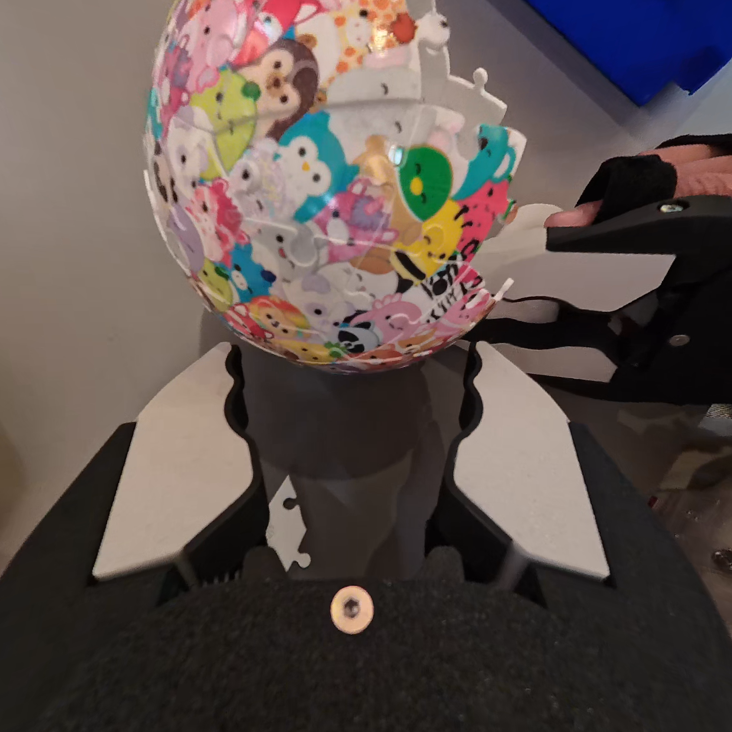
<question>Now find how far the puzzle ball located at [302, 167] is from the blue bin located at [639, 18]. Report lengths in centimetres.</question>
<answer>35 cm.</answer>
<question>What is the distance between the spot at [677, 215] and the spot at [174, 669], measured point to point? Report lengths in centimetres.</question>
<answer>16 cm.</answer>
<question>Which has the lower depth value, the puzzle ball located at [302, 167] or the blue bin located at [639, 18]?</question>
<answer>The puzzle ball.</answer>
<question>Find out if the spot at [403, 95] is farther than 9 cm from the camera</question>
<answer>No.</answer>
